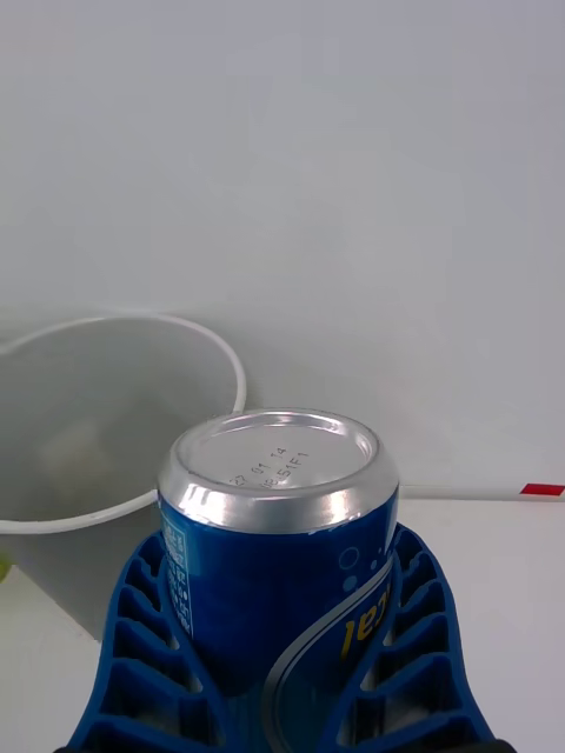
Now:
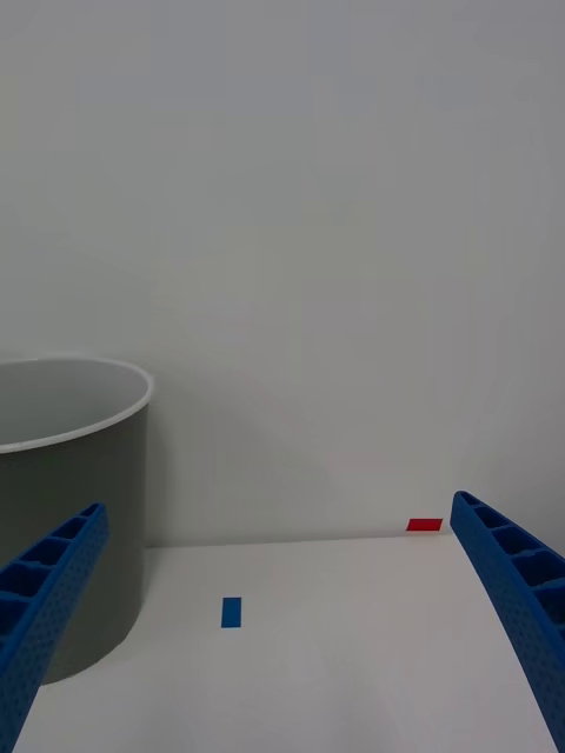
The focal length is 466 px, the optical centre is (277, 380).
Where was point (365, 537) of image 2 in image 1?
[474, 495]
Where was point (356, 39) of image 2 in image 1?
out of view
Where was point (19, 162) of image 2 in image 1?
[39, 53]
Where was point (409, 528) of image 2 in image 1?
[525, 491]
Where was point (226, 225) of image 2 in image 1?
[344, 139]
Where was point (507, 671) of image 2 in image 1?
out of view
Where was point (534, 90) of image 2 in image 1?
out of view
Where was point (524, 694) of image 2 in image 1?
out of view
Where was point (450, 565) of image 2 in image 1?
out of view
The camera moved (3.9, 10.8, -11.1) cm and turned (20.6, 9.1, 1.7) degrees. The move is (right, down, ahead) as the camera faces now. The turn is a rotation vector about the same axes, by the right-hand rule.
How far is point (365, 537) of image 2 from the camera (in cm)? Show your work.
In image 1: (474, 495)
Lens distortion: small
Corrected for the turn = (474, 495) rotated by (-20.6, -9.1, -1.7) degrees = (422, 680)
Disparity in y = 680 - 537 = 143 px
Pixels from centre = 680 - 380 = 300 px
Depth = (focal length * move down - pixels from centre * move ahead) / disparity = (466 * 10.8 - 300 * (-11.1)) / 143 = (5032.8 - (-3330)) / 143 = 8362.8 / 143 = 58.5 cm
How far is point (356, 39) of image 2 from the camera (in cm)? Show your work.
In image 1: out of view, so can't triangulate
Depth by eye ~ 40.3 cm
